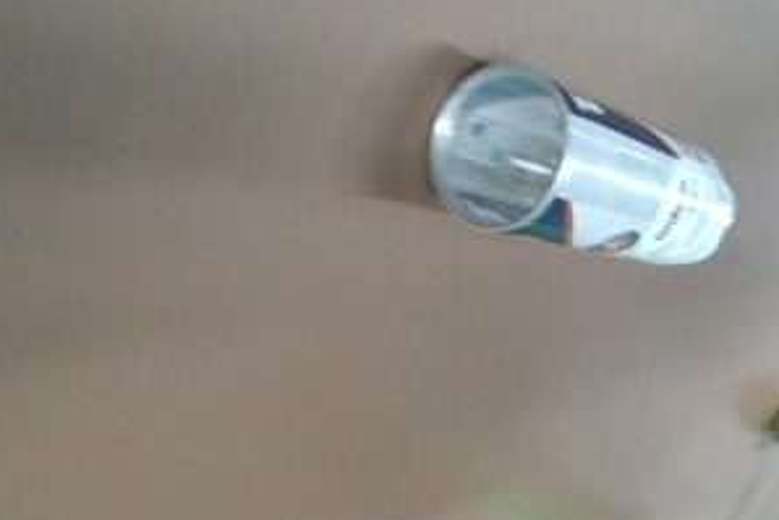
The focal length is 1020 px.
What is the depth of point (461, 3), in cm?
45.0
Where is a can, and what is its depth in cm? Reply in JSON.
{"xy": [531, 160], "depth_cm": 46.1}
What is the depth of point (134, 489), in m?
0.466
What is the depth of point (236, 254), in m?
0.434
